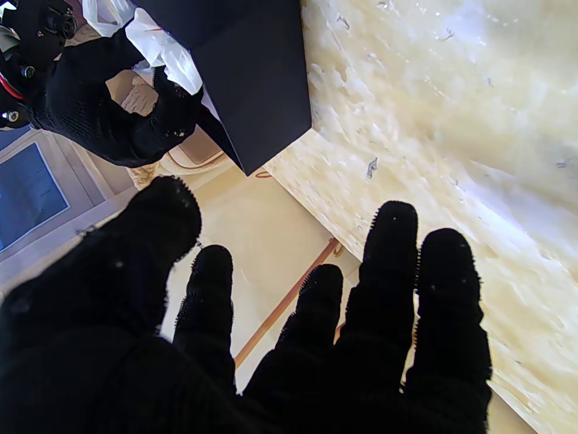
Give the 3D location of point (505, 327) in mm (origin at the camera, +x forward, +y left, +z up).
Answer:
(265, -165, -84)

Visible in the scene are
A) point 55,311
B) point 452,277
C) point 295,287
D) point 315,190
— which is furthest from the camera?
point 295,287

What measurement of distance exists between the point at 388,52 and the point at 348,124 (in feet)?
0.259

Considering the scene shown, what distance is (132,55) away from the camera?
0.222 metres

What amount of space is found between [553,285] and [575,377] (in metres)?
0.093

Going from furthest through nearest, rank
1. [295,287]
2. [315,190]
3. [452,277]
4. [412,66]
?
[295,287] → [315,190] → [412,66] → [452,277]

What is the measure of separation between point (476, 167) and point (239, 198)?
1.445 feet

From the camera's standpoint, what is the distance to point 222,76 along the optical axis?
0.670 ft

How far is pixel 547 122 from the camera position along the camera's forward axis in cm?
13.3

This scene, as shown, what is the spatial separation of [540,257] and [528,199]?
41mm

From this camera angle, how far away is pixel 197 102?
9.93 inches

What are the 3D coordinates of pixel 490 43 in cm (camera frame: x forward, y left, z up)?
(13.0, -7.5, 6.5)

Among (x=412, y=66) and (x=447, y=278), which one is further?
(x=412, y=66)

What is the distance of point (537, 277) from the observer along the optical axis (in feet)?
0.644

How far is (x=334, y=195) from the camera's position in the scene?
1.230 feet

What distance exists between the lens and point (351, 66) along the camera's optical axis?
0.664 feet

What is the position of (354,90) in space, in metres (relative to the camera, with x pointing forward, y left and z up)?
(0.216, -0.041, 0.080)

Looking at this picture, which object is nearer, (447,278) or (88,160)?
(447,278)

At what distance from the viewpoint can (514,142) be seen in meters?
0.150

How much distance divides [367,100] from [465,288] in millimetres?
139

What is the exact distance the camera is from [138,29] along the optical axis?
8.08 inches

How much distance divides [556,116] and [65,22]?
1.085 ft

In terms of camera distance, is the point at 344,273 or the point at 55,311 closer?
the point at 55,311
